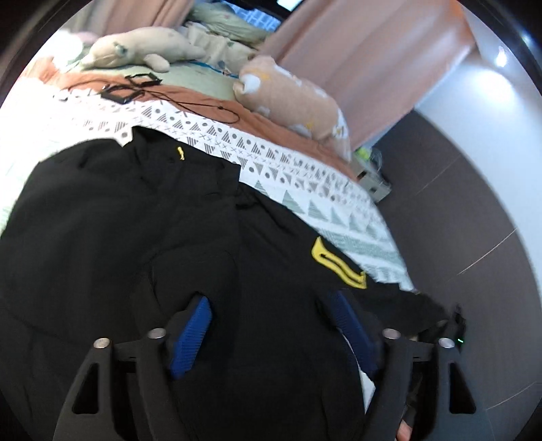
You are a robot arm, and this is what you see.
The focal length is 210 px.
distance camera to the point at 279,121	739 millimeters
distance camera to the point at 126,95	357 millimeters
distance camera to the point at 280,353	237 millimeters
distance camera to the point at 349,366	270 millimeters
distance camera to the point at 303,293	327 millimeters
distance camera to the point at 274,298	288 millimeters
